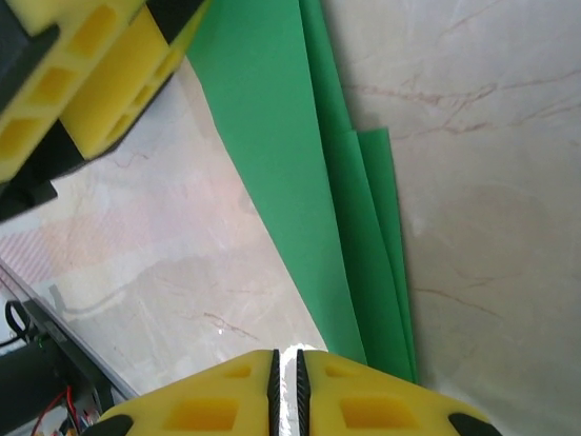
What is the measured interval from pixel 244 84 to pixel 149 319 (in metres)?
0.147

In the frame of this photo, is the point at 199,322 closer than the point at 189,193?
No

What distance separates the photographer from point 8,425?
319mm

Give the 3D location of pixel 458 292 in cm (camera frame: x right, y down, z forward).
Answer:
(3.4, 1.5, 8.5)

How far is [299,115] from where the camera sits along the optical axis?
0.097m

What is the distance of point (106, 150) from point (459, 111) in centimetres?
10.2

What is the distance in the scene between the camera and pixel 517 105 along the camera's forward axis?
6.8cm

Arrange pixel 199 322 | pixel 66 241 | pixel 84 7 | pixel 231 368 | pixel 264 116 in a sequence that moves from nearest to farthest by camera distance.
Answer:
pixel 84 7 → pixel 231 368 → pixel 264 116 → pixel 199 322 → pixel 66 241

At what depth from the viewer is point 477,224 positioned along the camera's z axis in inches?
3.10

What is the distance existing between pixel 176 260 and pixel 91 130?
0.235ft

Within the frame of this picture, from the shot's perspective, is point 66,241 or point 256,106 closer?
point 256,106

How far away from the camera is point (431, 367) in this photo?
0.312 ft

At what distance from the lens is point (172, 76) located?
133 mm

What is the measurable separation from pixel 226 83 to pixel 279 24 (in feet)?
0.079

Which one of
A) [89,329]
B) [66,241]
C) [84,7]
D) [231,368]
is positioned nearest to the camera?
[84,7]

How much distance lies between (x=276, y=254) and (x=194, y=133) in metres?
0.049

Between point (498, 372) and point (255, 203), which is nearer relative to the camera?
point (498, 372)

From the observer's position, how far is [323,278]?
0.106 meters

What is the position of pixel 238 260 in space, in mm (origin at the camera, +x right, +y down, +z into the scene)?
(-17, 14, 138)

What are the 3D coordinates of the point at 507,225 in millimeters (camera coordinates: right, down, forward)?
(39, 1, 75)

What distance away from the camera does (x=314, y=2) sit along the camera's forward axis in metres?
0.087

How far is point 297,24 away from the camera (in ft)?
0.296

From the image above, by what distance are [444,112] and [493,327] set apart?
0.141ft
